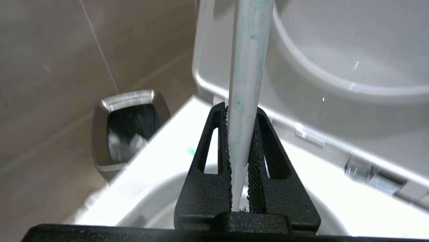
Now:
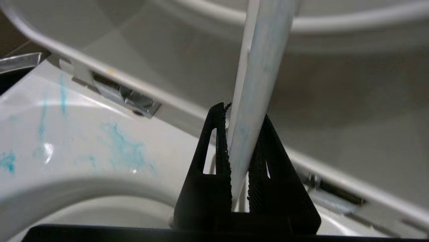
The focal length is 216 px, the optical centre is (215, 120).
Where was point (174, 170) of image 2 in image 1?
hidden
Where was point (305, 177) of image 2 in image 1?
[367, 168]
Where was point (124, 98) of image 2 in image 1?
hidden
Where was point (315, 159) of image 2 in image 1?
[374, 154]
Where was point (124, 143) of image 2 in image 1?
hidden
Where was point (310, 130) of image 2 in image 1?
[372, 135]
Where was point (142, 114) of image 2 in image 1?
hidden
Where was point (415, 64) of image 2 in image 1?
out of view
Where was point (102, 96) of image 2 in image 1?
hidden
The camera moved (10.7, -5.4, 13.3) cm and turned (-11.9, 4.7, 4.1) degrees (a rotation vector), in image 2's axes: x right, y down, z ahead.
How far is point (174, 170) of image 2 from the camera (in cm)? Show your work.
Match in image 1: hidden, so can't triangulate
Estimated depth ≈ 18.6 cm
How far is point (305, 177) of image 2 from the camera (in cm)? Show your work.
Match in image 1: (367, 168)
Lens distortion: small
Without the rotation = (367, 168) rotated by (11.9, -4.7, -4.1) degrees = (341, 112)
Disparity in y = 112 - 177 = -65 px
Pixels from centre = 112 - 120 = -8 px
Depth = (focal length * move down - pixels from centre * move ahead) / disparity = (216 * (-5.4) - (-8) * 13.3) / (-65) = (-1166.4 - (-106.4)) / (-65) = -1060 / (-65) = 16.3 cm
